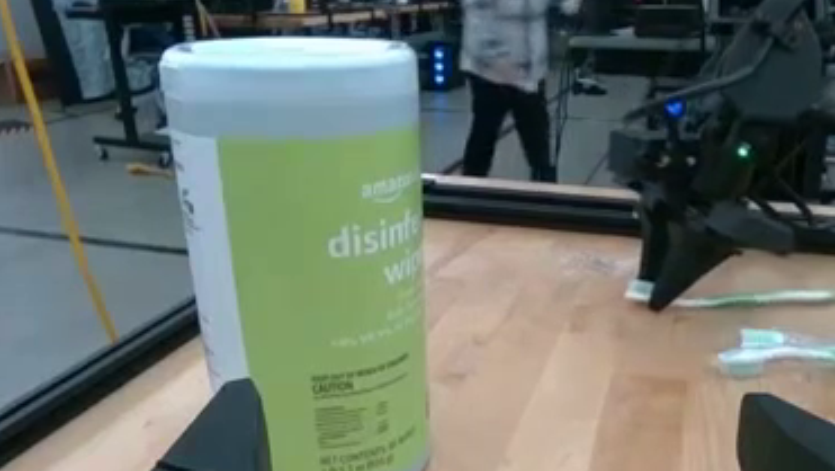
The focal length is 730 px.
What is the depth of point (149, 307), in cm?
252.9
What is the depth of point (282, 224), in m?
0.288
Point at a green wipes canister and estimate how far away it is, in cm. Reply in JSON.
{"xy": [291, 111], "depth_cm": 27.2}
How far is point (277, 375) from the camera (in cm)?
31.8
